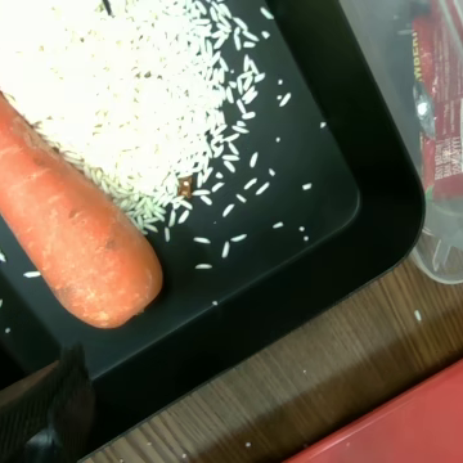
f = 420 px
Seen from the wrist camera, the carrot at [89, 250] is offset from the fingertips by 68 mm left.
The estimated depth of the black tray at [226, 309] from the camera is 185 mm.
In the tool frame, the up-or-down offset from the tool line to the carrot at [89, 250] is 5 mm up.
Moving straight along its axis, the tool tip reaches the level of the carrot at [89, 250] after 53 mm.
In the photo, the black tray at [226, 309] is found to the left of the gripper.
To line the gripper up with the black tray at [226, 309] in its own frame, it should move 28 mm left and 39 mm down.
